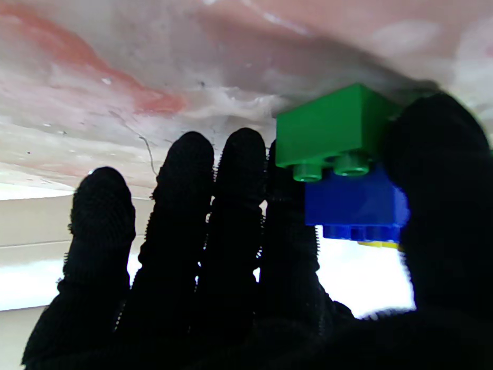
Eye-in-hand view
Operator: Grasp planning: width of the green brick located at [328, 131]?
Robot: Around 1.3 in
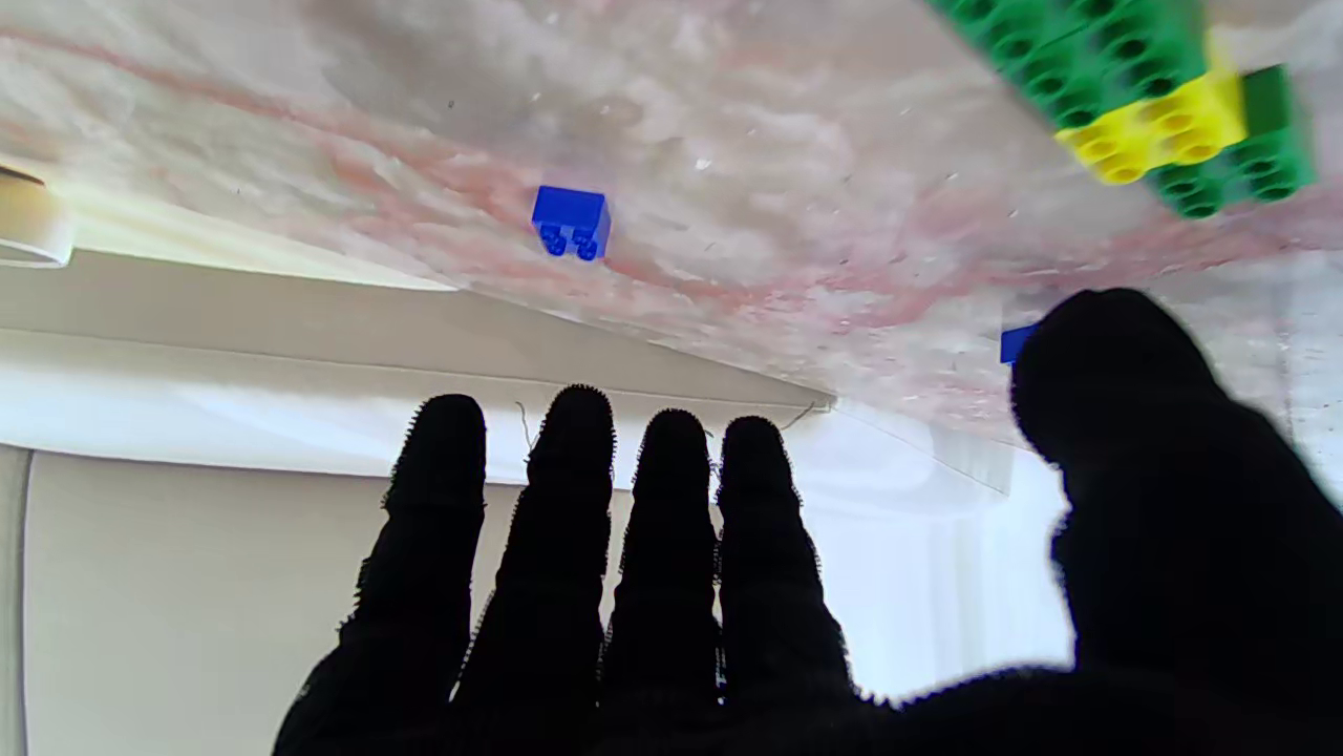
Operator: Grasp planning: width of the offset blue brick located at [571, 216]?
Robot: Around 1.5 in
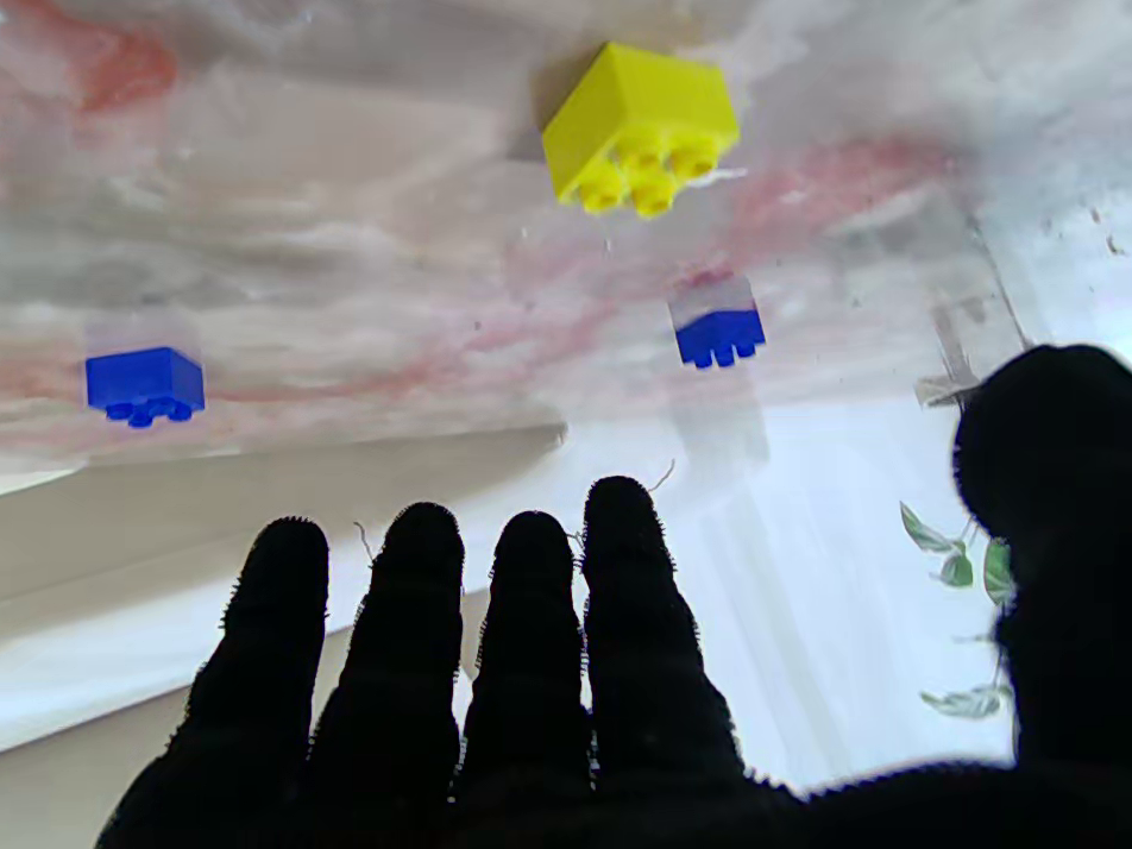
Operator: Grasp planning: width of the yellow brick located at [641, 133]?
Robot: Around 1.4 in
